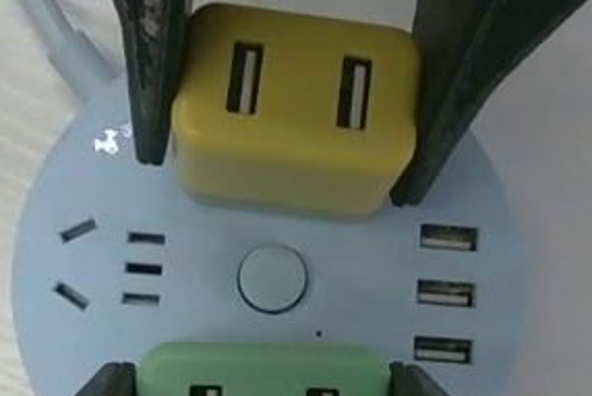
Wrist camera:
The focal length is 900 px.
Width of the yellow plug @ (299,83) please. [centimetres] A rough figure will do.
4 cm.
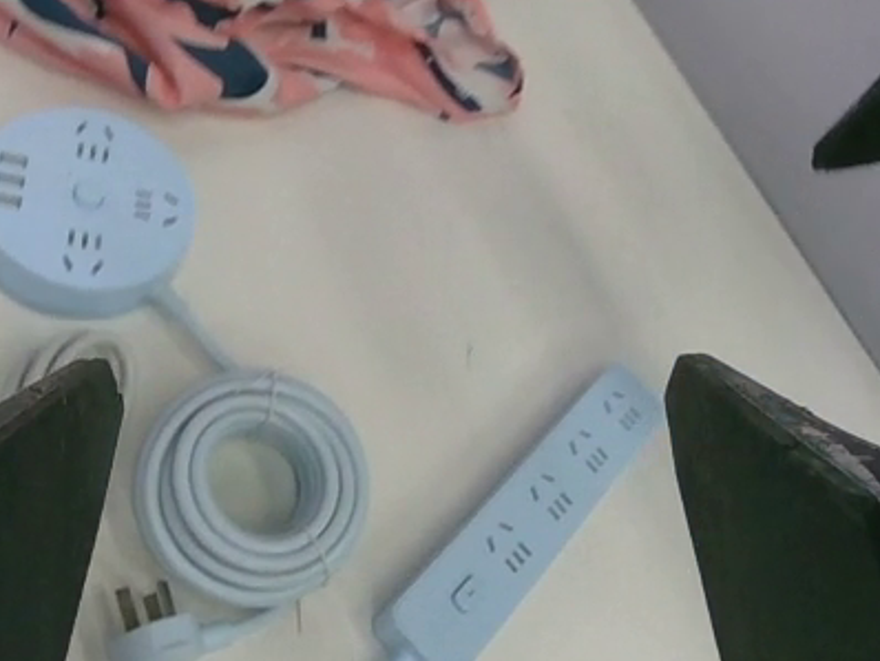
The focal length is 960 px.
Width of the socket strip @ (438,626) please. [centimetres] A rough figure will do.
4 cm.
